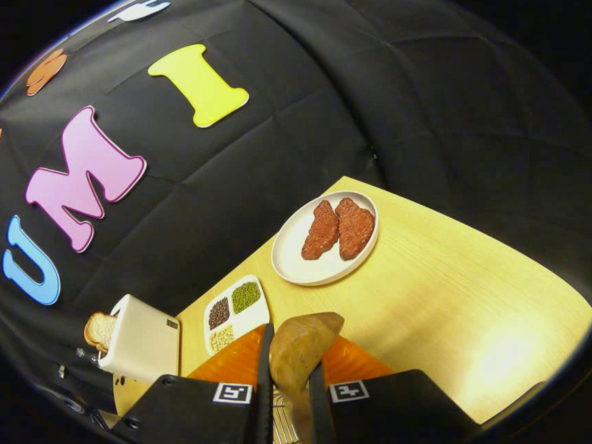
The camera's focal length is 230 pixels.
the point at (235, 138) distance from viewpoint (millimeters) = 527
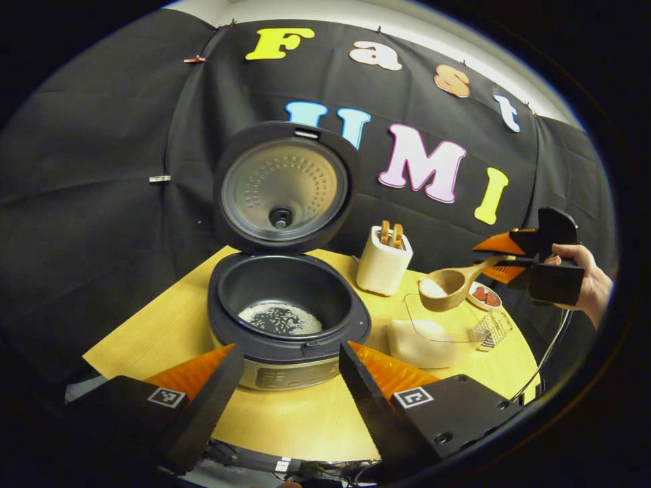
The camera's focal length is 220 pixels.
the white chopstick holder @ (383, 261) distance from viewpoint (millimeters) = 589
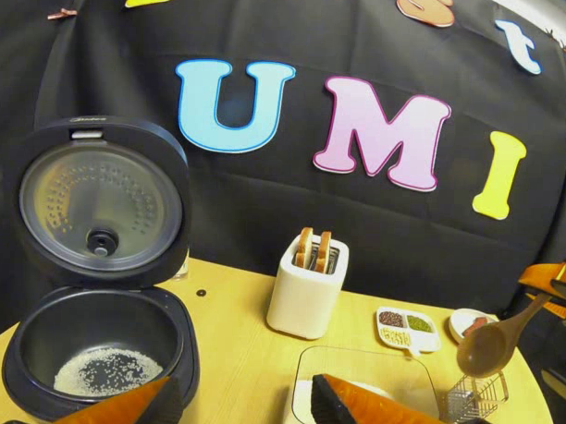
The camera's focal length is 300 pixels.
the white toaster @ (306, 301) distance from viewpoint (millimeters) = 519
